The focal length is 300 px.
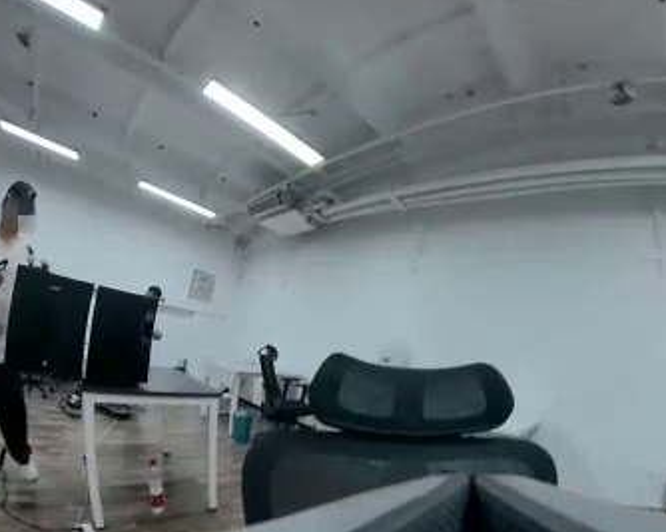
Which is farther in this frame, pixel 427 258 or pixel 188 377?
pixel 427 258

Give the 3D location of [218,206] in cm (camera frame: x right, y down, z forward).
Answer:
(-203.3, -105.7, 568.1)

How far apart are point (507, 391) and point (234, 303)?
653.9 centimetres

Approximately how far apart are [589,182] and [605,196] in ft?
1.559

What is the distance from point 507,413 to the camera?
42.4 centimetres

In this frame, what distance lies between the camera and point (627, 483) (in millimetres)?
1114

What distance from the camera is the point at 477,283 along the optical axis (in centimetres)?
274.2

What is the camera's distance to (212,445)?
1.810 m

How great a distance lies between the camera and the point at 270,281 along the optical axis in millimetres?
5690

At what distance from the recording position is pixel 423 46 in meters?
2.513

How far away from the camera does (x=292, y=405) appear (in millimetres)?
3378

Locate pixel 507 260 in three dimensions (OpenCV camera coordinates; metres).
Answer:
(1.649, -0.109, 2.593)

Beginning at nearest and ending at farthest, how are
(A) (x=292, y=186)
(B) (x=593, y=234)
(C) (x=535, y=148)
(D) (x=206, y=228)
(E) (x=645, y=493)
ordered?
(E) (x=645, y=493)
(B) (x=593, y=234)
(C) (x=535, y=148)
(A) (x=292, y=186)
(D) (x=206, y=228)

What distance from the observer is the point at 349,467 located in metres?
0.444

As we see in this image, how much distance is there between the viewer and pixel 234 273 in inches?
262.31

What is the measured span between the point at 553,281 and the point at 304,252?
12.607ft

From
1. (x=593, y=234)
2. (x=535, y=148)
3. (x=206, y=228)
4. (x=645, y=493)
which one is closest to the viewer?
(x=645, y=493)

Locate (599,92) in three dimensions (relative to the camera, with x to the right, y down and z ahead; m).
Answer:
(2.121, -1.723, 1.853)

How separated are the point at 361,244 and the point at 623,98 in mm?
3377

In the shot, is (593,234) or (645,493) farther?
(593,234)

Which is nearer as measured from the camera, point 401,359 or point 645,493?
point 645,493

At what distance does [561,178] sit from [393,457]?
8.432 ft

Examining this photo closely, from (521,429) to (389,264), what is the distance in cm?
259.6
